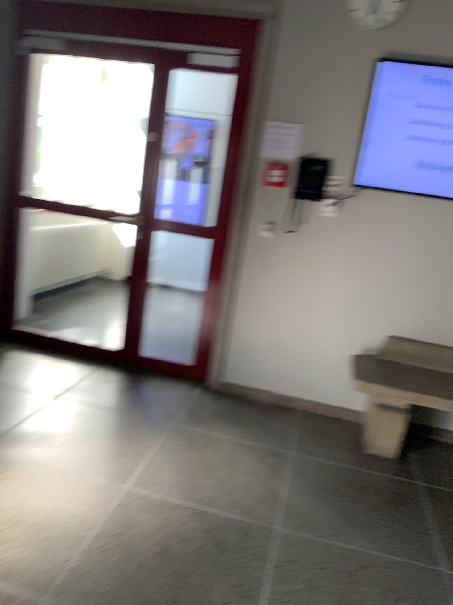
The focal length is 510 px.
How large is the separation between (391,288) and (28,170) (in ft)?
9.01

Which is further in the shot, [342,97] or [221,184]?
[221,184]

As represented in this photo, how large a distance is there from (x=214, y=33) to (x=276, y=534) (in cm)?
284

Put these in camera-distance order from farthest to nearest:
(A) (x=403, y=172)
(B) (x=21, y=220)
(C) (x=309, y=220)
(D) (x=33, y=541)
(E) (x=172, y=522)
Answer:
(B) (x=21, y=220), (C) (x=309, y=220), (A) (x=403, y=172), (E) (x=172, y=522), (D) (x=33, y=541)

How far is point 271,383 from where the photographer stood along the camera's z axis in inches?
136

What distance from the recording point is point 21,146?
366cm

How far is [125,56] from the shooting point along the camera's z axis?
331 centimetres

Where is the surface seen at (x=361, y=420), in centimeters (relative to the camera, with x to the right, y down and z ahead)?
(86, 77, 325)

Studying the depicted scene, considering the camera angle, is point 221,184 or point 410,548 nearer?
point 410,548

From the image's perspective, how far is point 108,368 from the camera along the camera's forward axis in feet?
11.9

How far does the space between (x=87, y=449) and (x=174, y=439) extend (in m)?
0.48

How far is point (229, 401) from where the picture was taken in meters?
3.40

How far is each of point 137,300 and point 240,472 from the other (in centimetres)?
154

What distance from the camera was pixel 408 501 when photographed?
2539 millimetres

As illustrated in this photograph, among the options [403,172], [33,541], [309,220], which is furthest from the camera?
[309,220]

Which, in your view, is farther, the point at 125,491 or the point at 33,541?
the point at 125,491

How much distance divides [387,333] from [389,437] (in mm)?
672

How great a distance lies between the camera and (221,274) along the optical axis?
133 inches

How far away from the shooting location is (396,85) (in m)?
2.91

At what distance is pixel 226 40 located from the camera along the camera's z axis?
3.14 metres

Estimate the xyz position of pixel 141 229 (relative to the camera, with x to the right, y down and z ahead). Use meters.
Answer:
(-0.59, -0.49, 3.47)

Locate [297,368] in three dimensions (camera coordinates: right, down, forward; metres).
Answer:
(0.47, 0.46, 3.41)

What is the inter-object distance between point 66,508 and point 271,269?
1.88 metres
